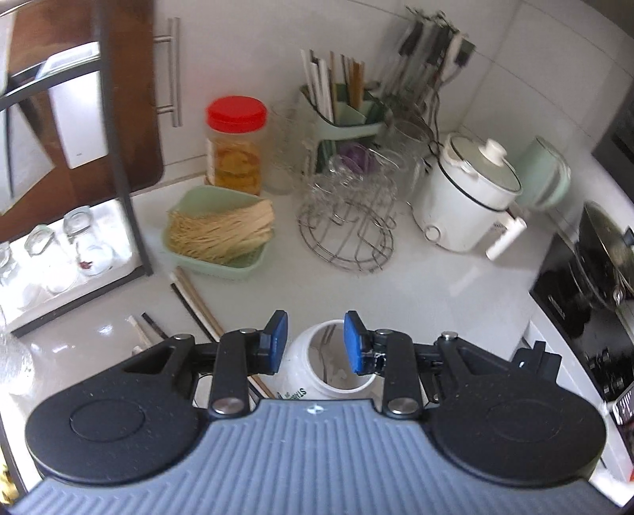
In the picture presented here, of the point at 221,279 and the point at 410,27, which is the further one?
the point at 410,27

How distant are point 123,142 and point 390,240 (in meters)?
0.463

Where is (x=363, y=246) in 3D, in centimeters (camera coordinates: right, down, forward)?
(8.1, -0.7, 50.9)

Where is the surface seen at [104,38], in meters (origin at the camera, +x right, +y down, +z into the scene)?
(-0.161, -0.162, 0.137)

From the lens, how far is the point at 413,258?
52.4 centimetres

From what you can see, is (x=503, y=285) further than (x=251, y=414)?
Yes

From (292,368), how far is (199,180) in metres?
0.406

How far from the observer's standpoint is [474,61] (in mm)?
738

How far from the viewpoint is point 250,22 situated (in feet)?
1.113

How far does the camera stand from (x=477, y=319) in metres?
0.473

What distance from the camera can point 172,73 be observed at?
0.995 ft

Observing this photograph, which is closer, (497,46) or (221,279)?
(221,279)

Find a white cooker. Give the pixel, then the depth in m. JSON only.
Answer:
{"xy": [468, 198], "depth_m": 0.463}

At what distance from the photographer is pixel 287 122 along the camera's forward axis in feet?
1.572

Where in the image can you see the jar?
[329,374]

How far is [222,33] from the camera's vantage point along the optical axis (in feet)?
1.083

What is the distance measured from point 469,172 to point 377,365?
43.4cm

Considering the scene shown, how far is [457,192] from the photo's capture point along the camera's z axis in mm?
472

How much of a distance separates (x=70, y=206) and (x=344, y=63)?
0.493 meters
